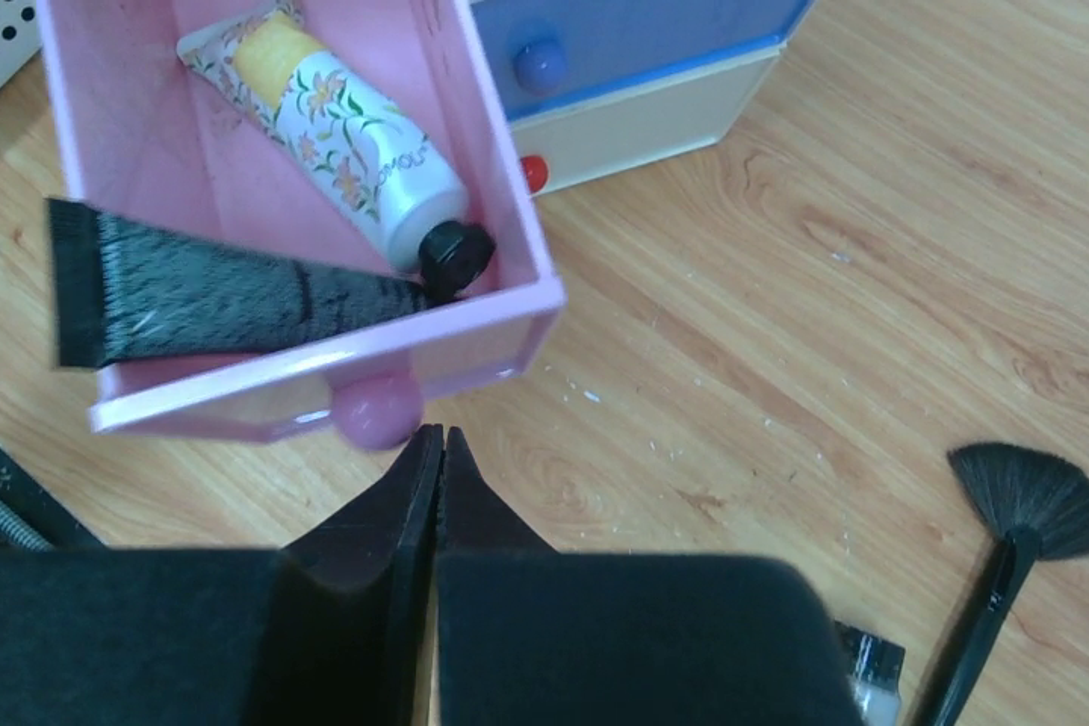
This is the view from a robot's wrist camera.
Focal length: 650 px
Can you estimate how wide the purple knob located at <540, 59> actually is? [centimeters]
I'd estimate 1.9 centimeters.
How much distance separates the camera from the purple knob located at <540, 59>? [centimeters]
23.0 centimeters, roughly.
